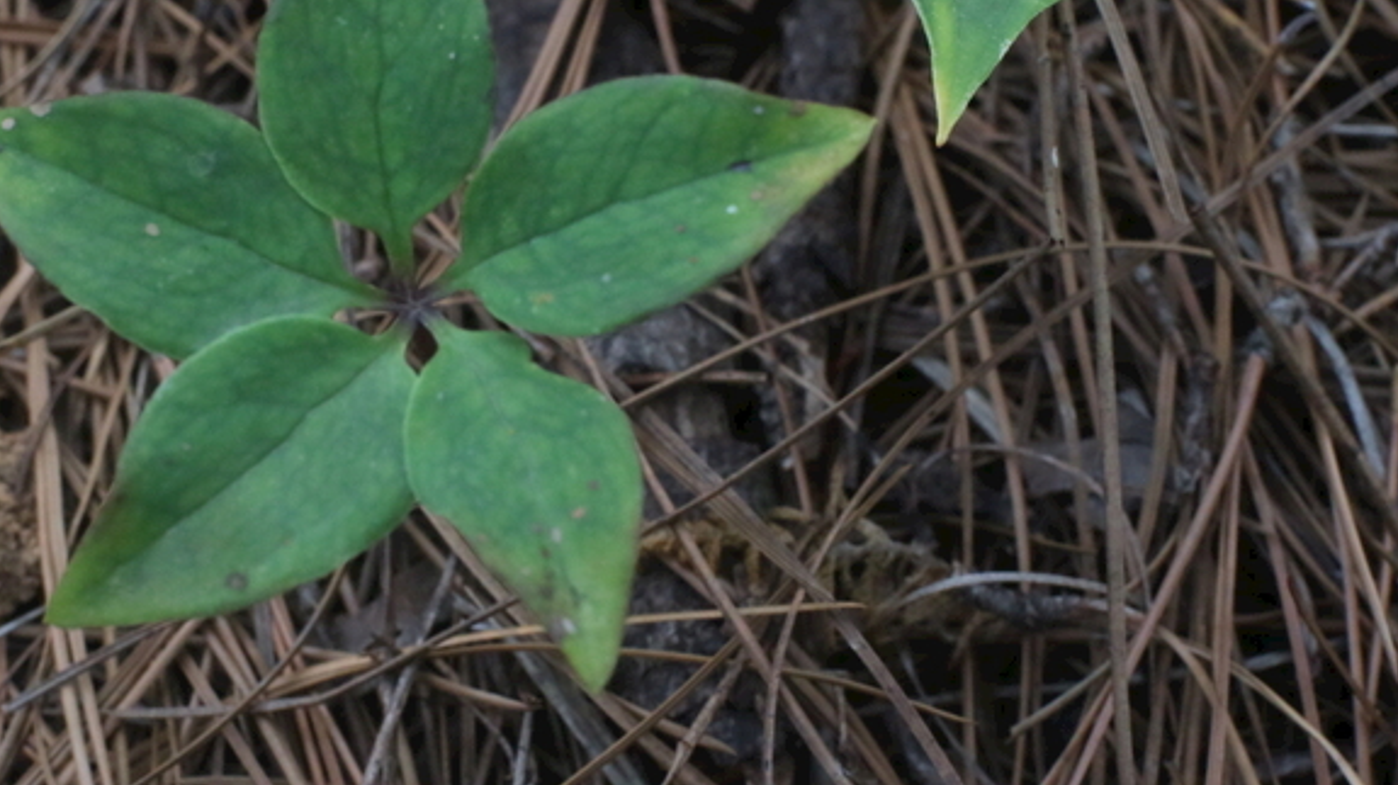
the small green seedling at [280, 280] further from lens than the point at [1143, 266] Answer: no
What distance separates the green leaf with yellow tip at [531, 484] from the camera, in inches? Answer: The depth is 5.9 in.
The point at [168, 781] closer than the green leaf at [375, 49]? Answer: no
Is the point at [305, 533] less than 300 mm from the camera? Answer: yes
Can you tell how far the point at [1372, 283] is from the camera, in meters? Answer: The point at [1372, 283] sits about 0.216 m away.
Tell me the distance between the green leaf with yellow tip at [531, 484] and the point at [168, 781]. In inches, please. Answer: Approximately 2.9 in.
